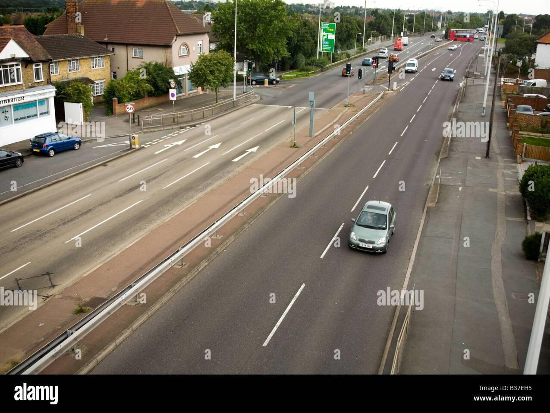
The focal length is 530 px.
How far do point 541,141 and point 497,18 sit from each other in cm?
1602

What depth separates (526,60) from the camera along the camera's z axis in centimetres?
7626

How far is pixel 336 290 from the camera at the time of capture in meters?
17.3

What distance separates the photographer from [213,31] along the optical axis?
64.0 meters

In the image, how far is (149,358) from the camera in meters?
13.3

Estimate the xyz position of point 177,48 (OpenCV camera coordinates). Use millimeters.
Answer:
(-9543, -15472, 51372)

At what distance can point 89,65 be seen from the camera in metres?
46.5

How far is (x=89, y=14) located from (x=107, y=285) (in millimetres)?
46087

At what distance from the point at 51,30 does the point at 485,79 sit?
51.5 metres

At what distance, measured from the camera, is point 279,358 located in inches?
536

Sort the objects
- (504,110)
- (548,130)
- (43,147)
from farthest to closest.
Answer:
1. (504,110)
2. (548,130)
3. (43,147)

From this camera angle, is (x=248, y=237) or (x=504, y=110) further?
(x=504, y=110)

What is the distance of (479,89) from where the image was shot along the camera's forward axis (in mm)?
59024

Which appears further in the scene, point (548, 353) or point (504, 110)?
point (504, 110)

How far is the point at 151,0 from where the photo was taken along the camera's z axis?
5448 centimetres

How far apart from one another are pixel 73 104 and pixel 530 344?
1420 inches

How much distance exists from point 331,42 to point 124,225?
194 feet

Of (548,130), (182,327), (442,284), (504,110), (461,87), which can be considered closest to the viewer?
(182,327)

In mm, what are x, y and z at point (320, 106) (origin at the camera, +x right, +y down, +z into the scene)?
(4289, -9498, 49767)

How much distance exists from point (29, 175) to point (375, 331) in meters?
22.2

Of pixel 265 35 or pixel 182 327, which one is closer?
pixel 182 327

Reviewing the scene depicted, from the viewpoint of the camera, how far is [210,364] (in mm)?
13244

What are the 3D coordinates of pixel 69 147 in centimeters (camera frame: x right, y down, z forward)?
(-1323, -382, 3379)
